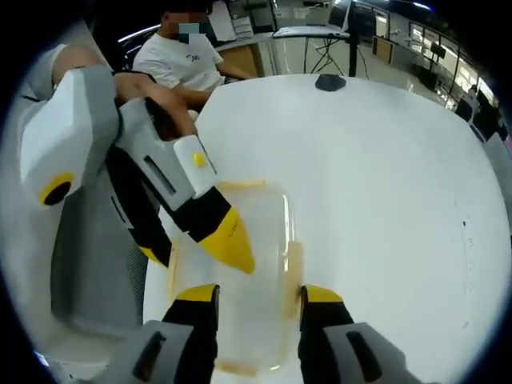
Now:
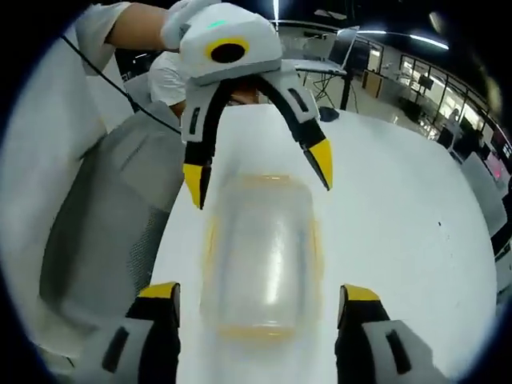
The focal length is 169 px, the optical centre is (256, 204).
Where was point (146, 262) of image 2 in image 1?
[141, 270]
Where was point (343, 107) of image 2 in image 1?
[352, 74]
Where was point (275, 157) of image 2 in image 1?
[264, 143]
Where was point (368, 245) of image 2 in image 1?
[372, 257]
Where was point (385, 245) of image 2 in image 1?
[394, 255]
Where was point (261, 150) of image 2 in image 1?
[248, 135]
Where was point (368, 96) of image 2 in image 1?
[380, 62]
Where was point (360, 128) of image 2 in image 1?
[370, 97]
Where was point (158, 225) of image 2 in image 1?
hidden
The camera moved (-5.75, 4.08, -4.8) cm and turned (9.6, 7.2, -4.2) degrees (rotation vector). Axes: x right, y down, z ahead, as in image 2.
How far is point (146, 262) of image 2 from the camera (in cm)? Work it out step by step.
Match in image 1: (141, 270)
Lens distortion: too large to triangulate
Depth by eye ≈ 23.9 cm
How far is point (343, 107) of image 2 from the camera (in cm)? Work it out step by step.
Match in image 1: (352, 74)
Lens distortion: too large to triangulate
Depth by eye ≈ 72.1 cm
